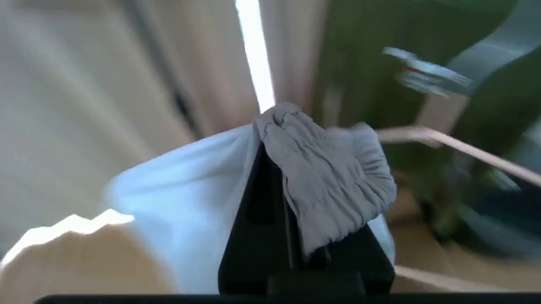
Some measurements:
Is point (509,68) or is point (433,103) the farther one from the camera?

point (433,103)

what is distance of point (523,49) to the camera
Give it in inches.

approx. 17.7in

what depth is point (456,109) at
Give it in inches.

approx. 23.8in

